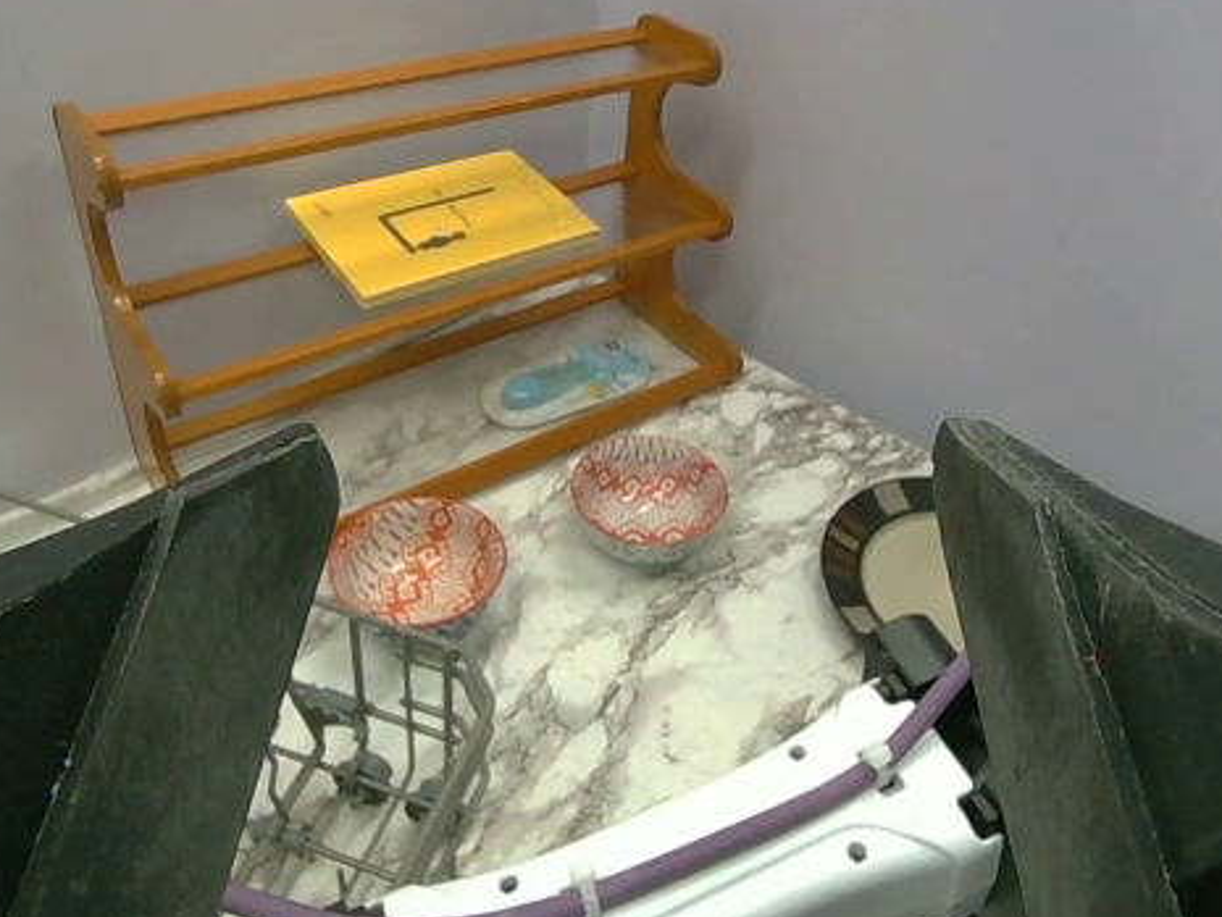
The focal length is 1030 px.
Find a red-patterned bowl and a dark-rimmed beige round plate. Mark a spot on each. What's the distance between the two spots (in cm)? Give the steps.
Red-patterned bowl: at (653, 497), depth ≈ 82.9 cm
Dark-rimmed beige round plate: at (879, 553), depth ≈ 81.1 cm
Gap across the image ≈ 18.3 cm
Depth gap = 82.9 − 81.1 = 1.8 cm
Straight-line distance = √(gap across the image² + depth gap²) = √(18.3² + 1.8²) = 18.4 cm
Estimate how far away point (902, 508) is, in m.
0.849
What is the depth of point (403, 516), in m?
0.741
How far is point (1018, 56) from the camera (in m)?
0.795
